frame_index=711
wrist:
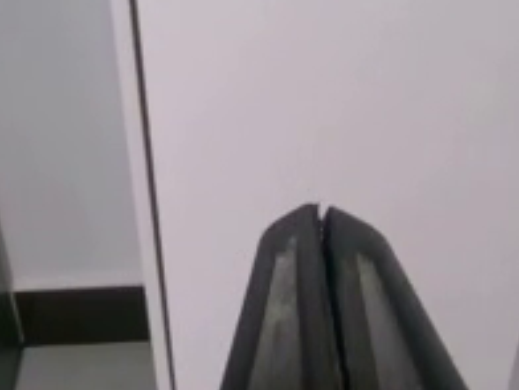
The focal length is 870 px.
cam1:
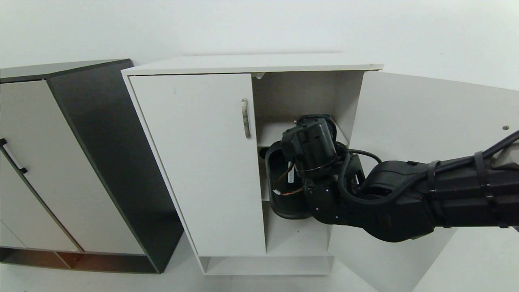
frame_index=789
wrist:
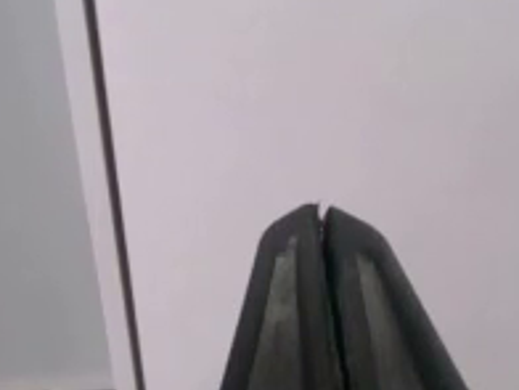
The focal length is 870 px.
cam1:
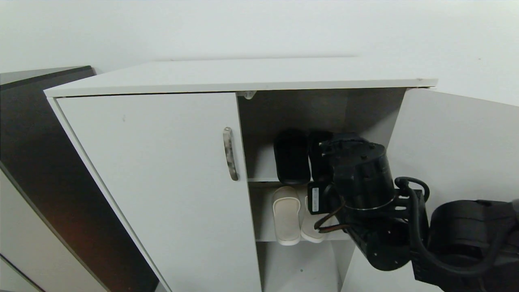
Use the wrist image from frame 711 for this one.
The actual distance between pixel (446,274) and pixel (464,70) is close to 5.7 inches.
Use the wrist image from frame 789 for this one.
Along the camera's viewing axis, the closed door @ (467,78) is 12.7 inches out.
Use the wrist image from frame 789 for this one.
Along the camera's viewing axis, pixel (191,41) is 12.0 inches out.
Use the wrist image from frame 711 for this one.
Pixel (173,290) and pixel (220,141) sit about 4.5 inches from each other.
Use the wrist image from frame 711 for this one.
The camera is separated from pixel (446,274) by 22.7 inches.
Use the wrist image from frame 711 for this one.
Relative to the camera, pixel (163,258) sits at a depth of 21.6 inches.
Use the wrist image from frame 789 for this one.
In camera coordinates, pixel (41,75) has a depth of 23.6 inches.
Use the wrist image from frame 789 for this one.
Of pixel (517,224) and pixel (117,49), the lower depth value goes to pixel (117,49).
